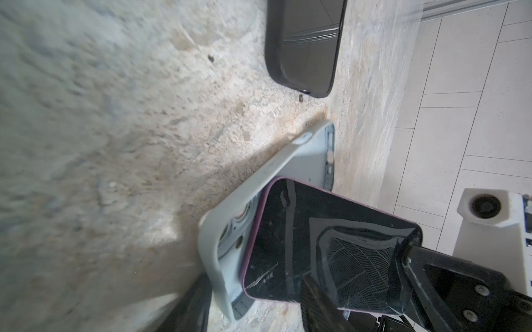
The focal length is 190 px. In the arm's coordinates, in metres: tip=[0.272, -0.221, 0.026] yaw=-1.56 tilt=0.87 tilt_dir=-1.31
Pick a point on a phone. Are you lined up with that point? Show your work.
Phone: pixel (322, 236)
Where the gripper would land, going straight down: (233, 269)
Offset right in the picture ≈ 0.055 m
Offset up in the picture ≈ 0.003 m
Picture right, in the arm's axes = (cos(yaw), sin(yaw)) = (cos(-1.56), sin(-1.56)) = (0.011, -1.000)
Picture up, in the arm's axes = (-sin(yaw), cos(yaw)) = (1.000, 0.011)
Move = offset right * picture right + offset up * picture up = 0.055 * (0.011, -1.000) + 0.003 * (1.000, 0.011) = (0.004, -0.055) m
Target = tip + move = (0.272, -0.221) + (0.004, -0.055) = (0.276, -0.276) m
Length of the move = sqrt(0.004^2 + (-0.055)^2) = 0.055 m
Lined up (within 0.02 m)? 0.055 >= 0.02, so no
